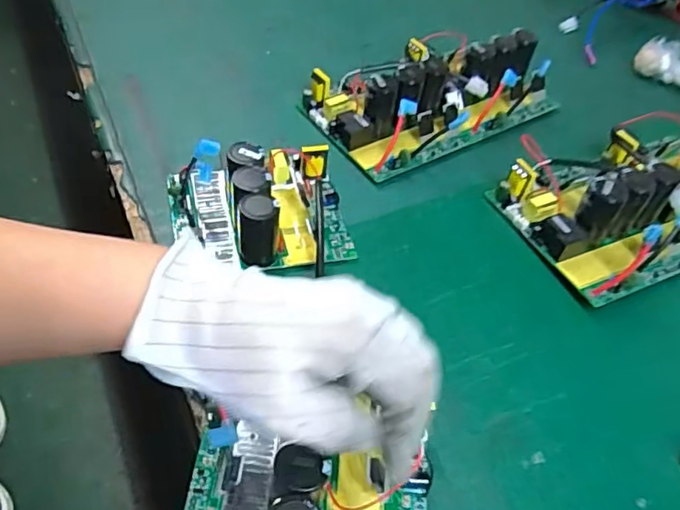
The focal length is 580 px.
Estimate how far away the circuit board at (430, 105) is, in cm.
57.2
